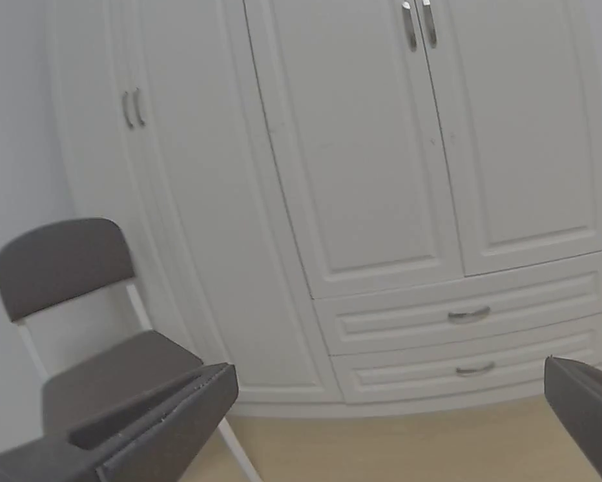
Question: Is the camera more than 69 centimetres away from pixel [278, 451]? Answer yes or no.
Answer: Yes

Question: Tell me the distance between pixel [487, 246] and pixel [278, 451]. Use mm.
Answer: Best guess: 863 millimetres.

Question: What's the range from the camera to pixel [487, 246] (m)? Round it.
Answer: It's 0.71 metres away.

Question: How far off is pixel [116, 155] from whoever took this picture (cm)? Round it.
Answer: Pixel [116, 155] sits about 97 centimetres away.

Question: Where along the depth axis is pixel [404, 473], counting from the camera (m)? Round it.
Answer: About 0.76 metres.

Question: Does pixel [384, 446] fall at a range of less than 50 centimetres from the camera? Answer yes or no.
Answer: No

